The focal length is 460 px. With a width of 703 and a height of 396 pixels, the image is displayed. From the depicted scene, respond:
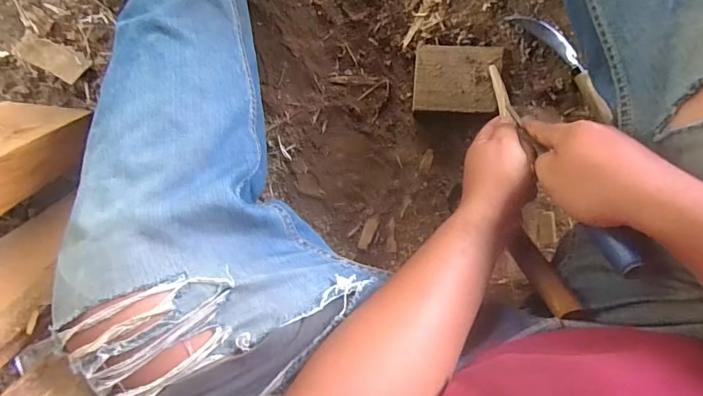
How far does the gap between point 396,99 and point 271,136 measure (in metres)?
0.181

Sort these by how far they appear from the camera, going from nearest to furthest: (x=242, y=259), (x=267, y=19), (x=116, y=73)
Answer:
1. (x=242, y=259)
2. (x=116, y=73)
3. (x=267, y=19)

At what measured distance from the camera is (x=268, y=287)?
1.242ft

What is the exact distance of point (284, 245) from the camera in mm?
425

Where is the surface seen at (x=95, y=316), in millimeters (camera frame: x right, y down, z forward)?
(-185, 85, 333)

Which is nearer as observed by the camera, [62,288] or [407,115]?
[62,288]

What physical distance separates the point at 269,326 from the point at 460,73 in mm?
395

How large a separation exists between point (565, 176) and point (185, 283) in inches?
12.21

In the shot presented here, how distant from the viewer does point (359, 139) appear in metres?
0.652

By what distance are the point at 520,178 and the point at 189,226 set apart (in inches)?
11.45

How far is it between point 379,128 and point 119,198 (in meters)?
0.370

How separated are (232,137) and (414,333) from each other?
23.6 centimetres

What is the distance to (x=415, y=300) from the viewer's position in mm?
354

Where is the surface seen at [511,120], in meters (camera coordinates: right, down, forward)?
(0.170, -0.083, 0.491)

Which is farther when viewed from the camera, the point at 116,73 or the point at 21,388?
the point at 116,73

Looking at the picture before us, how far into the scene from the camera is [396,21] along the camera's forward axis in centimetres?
62.5

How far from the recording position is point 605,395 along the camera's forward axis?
11.00 inches

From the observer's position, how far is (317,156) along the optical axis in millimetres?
648

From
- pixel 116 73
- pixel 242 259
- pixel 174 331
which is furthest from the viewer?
pixel 116 73

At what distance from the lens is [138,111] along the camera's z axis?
409 millimetres

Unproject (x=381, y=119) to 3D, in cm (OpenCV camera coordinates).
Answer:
(4.2, -11.0, 64.7)

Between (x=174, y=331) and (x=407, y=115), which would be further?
(x=407, y=115)

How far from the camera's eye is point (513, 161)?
42.3 centimetres
